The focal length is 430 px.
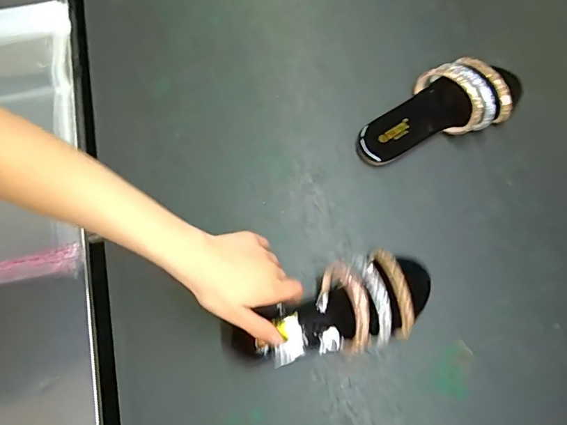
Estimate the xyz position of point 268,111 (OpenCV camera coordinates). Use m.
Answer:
(-0.021, -0.141, 0.597)

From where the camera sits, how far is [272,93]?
604mm

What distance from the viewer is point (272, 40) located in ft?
2.059

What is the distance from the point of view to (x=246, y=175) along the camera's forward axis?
1.915ft

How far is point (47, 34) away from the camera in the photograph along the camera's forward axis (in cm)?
55.6

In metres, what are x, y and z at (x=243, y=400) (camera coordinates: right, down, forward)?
(-0.046, 0.218, 0.495)

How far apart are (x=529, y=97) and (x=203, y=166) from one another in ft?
1.569

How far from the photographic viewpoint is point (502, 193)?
579 millimetres

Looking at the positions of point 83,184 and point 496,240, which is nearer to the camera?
point 83,184

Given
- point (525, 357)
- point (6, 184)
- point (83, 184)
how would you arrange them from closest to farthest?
point (6, 184), point (83, 184), point (525, 357)

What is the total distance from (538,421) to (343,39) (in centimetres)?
56.3

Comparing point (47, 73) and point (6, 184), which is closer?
point (6, 184)

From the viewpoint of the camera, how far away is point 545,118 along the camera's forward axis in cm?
60.7

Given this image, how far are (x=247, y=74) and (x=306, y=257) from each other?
27.4cm

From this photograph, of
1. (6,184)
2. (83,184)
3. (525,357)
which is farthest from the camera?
(525,357)

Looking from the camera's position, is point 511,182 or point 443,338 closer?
point 443,338

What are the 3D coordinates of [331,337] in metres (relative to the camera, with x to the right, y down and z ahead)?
(0.053, 0.136, 0.465)

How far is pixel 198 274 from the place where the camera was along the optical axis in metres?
0.383

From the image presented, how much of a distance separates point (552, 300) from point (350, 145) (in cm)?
32.7

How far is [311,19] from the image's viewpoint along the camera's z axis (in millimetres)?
641

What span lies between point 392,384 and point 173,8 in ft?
1.983

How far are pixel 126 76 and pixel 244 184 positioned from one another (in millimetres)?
230

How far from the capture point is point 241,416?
19.44 inches
